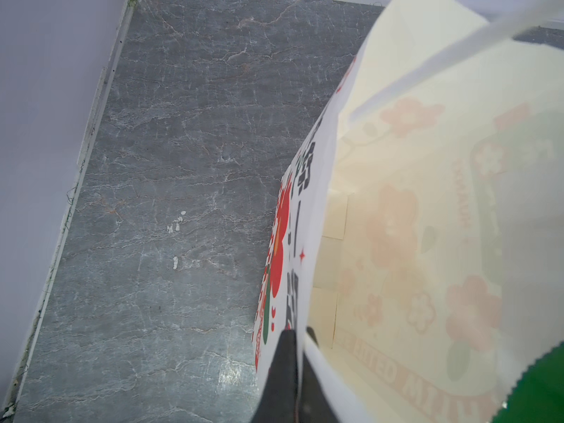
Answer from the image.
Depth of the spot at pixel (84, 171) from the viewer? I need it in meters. I'd say 0.386 metres.
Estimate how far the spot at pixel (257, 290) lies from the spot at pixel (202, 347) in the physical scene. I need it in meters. Around 0.102 metres.
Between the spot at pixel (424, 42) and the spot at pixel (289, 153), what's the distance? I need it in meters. Somewhere around 0.299 metres.
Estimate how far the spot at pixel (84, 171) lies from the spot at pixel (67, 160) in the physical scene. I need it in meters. Roughly 0.041 metres.
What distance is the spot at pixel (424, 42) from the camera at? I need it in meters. 0.085 metres.
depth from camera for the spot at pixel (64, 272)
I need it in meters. Estimated at 0.358 metres.
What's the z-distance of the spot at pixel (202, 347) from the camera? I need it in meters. It's roughly 0.334 metres from the lens.
